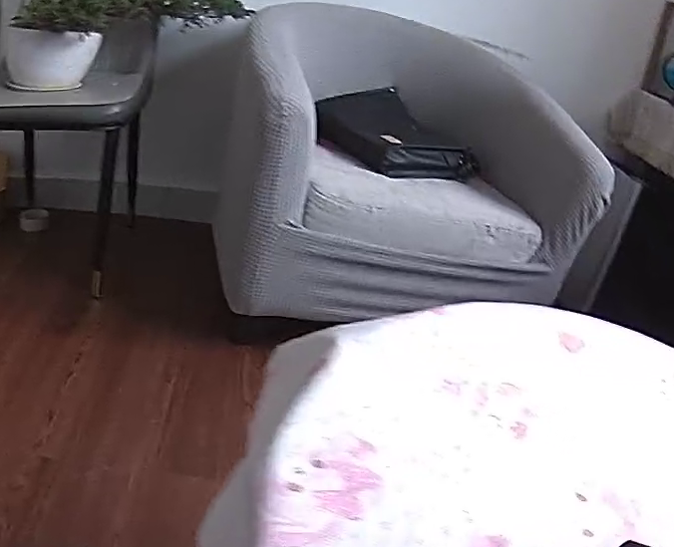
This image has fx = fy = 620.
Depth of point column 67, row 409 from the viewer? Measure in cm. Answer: 95.4
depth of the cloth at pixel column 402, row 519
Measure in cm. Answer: 23.0
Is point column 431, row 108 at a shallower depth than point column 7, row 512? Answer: no
